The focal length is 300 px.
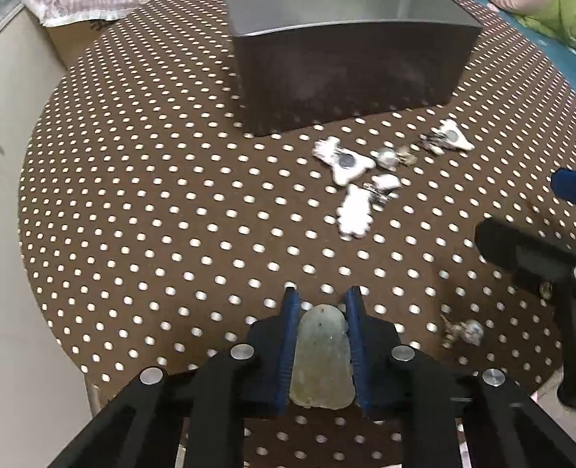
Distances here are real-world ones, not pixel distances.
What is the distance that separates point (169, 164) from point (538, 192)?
0.783ft

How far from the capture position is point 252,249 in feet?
0.475

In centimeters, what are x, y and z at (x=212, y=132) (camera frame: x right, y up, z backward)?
(-4.8, 6.2, -17.6)

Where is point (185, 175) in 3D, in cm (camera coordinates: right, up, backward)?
(-6.0, 3.3, -16.5)

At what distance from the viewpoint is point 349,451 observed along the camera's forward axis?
105 millimetres

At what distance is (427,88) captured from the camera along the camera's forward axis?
0.525 feet

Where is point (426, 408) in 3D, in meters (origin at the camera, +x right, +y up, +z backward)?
(0.031, -0.041, -0.056)

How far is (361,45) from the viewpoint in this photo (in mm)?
124

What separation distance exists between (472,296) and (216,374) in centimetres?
12.3

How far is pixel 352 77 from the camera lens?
14.3cm

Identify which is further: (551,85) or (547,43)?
(547,43)

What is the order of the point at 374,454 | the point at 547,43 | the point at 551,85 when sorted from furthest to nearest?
the point at 547,43 > the point at 551,85 > the point at 374,454

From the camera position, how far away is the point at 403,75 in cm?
14.7

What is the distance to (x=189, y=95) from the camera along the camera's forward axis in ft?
0.630

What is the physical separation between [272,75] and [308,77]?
0.019m

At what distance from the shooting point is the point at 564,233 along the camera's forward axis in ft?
0.440

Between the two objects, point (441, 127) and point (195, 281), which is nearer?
point (195, 281)

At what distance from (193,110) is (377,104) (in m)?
0.122

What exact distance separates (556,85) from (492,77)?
11.1 centimetres

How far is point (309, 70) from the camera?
0.437ft

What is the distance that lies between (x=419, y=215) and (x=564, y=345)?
106 millimetres

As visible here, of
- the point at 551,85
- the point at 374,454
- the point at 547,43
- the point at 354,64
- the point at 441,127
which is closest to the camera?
the point at 374,454

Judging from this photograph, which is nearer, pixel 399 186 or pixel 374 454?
pixel 374 454
